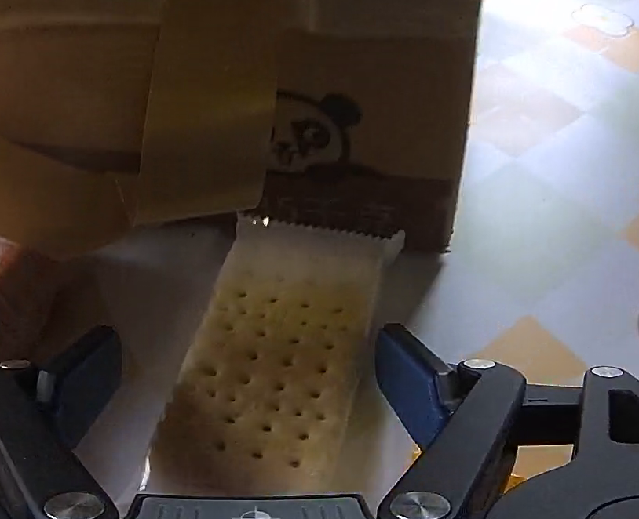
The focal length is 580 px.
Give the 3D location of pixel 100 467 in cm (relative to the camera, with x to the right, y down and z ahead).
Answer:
(-6.4, 6.4, 16.1)

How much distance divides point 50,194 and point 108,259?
0.246ft

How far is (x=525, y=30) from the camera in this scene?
0.309 meters

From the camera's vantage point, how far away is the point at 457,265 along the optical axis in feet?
0.668

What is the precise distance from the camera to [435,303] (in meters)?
0.194

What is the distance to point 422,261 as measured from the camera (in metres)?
0.205

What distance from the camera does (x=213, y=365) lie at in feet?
0.530

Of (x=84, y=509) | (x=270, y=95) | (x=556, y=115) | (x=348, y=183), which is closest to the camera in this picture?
(x=84, y=509)

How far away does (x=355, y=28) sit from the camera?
0.140 m

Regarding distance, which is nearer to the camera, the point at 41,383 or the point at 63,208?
the point at 41,383

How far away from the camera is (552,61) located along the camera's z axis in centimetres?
28.6

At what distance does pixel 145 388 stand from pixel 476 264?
0.119 m

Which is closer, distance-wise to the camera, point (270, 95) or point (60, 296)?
point (270, 95)

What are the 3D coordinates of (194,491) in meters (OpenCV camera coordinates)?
(-0.030, 0.059, 0.138)

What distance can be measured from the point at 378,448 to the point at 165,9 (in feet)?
0.444

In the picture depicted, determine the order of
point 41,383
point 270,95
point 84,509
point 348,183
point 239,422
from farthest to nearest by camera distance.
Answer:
point 348,183, point 239,422, point 270,95, point 41,383, point 84,509

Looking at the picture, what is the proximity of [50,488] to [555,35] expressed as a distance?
0.334 metres

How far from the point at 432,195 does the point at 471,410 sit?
0.108 m

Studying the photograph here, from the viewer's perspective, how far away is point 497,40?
0.302 metres

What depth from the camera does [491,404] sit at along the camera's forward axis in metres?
0.086

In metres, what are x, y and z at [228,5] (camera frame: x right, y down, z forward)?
(-0.021, -0.061, 0.131)

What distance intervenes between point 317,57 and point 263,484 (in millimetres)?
111

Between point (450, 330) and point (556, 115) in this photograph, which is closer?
point (450, 330)
